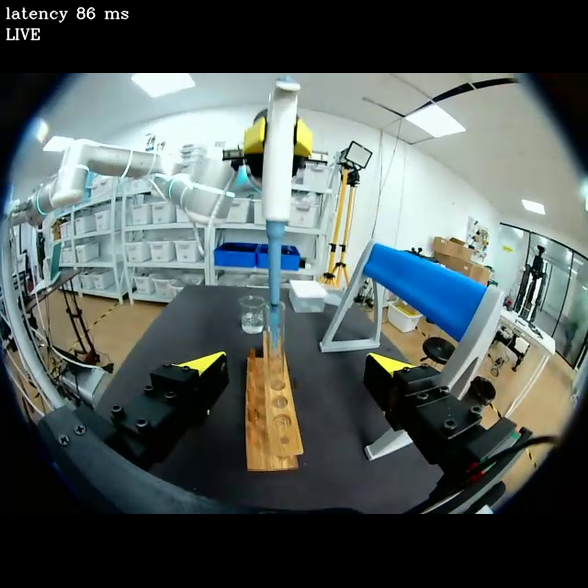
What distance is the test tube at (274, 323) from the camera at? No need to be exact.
0.2 metres

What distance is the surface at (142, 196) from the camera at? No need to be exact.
1.7 metres

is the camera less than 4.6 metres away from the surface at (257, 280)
yes

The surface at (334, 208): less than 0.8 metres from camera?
no

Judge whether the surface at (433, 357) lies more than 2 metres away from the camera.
no

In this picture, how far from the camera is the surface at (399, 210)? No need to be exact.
2.5 metres

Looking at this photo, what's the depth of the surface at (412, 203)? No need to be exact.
2.4 metres

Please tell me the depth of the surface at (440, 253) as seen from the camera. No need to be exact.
2.6 metres

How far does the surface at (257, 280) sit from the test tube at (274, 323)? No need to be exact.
2.1 metres

